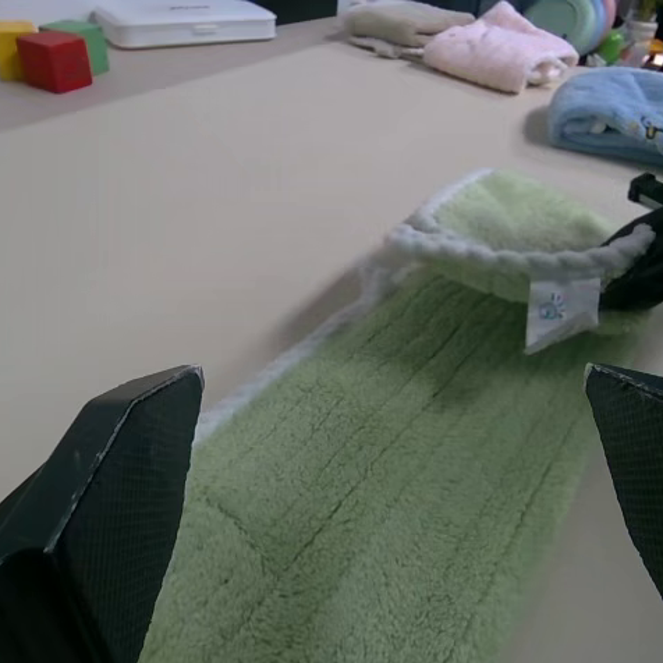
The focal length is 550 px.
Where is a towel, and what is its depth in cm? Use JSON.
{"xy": [500, 52], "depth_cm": 58.8}
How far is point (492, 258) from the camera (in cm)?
20.2
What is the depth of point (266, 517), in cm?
16.8
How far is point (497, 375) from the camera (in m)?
0.224
